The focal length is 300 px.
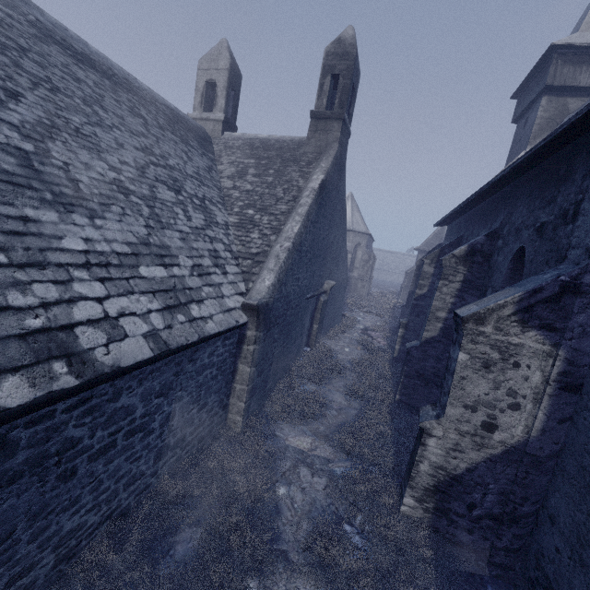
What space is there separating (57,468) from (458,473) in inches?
216

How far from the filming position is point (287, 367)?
399 inches

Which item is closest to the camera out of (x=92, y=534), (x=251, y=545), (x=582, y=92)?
(x=92, y=534)

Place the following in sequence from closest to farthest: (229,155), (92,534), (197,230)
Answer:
(92,534), (197,230), (229,155)

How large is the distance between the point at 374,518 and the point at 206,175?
10.0 meters

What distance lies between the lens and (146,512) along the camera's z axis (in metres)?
4.24

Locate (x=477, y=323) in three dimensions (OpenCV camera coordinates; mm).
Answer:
(2756, 426, 4465)

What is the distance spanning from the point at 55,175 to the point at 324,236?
8.98 meters

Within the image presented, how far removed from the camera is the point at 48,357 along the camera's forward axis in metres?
2.83

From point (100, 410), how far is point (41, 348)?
105 cm

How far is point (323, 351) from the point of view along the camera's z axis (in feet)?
43.1

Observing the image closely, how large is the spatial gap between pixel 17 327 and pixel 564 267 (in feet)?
22.3

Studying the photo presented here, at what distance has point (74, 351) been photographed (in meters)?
3.05

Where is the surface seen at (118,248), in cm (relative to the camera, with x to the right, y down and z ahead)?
(-267, -70, 446)

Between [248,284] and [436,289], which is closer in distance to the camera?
[248,284]

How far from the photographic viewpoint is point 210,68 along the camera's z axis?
13.2 metres

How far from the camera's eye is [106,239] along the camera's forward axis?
14.4 ft

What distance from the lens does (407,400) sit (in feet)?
29.6

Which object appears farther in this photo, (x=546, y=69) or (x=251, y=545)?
(x=546, y=69)

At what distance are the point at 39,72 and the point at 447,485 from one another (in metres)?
10.4

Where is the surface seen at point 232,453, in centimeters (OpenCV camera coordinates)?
(-123, 313, 584)

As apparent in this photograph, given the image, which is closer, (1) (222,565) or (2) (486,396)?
(1) (222,565)

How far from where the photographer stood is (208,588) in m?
3.70
